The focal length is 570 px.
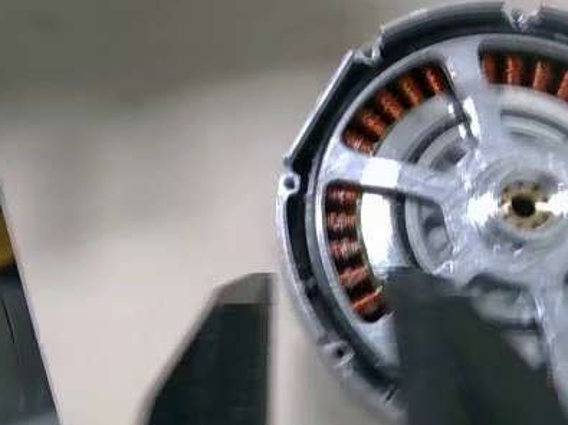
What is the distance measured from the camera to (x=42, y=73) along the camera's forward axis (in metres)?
0.156

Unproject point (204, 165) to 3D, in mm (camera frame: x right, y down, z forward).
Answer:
(-21, -12, 149)

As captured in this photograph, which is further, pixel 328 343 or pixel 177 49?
pixel 177 49

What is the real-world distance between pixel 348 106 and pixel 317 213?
2.5 centimetres

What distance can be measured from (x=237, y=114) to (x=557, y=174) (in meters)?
0.080

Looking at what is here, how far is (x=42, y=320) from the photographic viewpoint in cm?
13.6

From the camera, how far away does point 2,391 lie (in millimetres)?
277

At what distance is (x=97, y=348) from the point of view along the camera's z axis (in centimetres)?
13.5

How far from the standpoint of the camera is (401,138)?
4.81 inches

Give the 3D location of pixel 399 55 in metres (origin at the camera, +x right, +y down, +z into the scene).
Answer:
(0.026, -0.035, 0.128)

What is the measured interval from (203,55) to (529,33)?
0.271 ft

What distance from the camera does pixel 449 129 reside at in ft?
0.401

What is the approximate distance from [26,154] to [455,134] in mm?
109

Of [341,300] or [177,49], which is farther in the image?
[177,49]

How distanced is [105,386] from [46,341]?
0.061ft

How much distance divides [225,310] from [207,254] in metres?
0.055

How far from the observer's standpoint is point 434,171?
0.386 feet

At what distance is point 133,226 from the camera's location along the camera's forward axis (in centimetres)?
14.5

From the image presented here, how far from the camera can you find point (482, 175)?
116 mm

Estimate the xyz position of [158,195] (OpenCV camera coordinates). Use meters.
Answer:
(-0.032, -0.004, 0.147)
